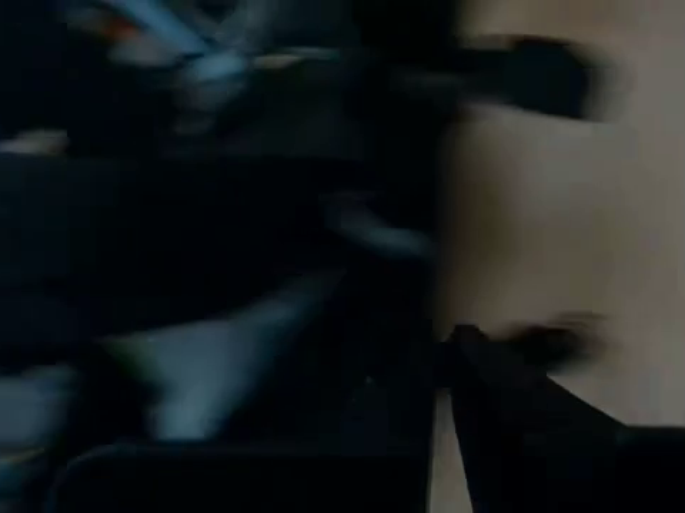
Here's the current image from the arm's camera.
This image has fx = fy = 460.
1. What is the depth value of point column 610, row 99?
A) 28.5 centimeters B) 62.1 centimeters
A
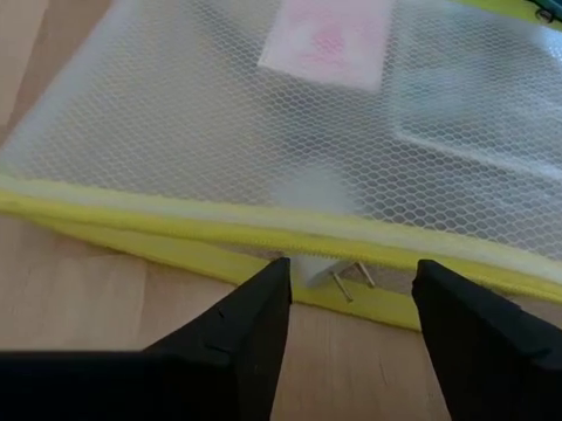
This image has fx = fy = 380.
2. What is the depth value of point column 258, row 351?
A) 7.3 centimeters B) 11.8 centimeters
A
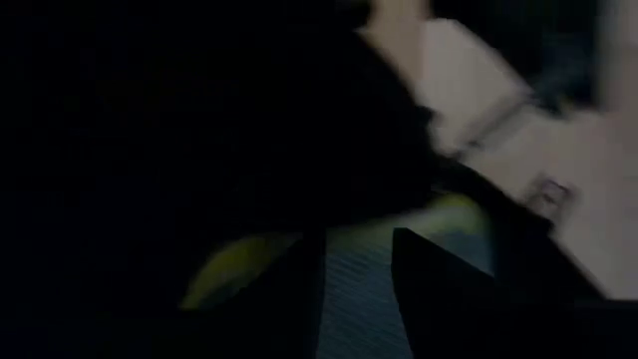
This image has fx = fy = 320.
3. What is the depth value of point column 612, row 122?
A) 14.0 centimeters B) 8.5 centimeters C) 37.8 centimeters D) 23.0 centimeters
D
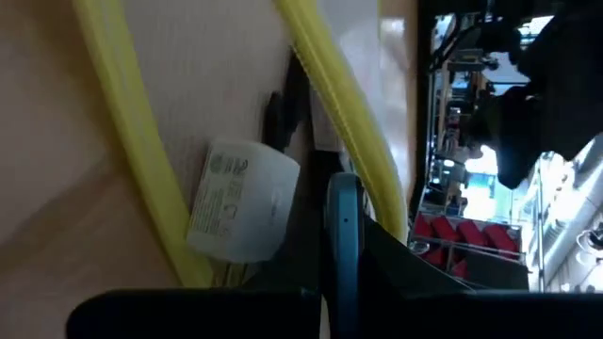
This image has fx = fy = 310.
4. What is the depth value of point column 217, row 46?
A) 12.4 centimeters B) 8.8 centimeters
A
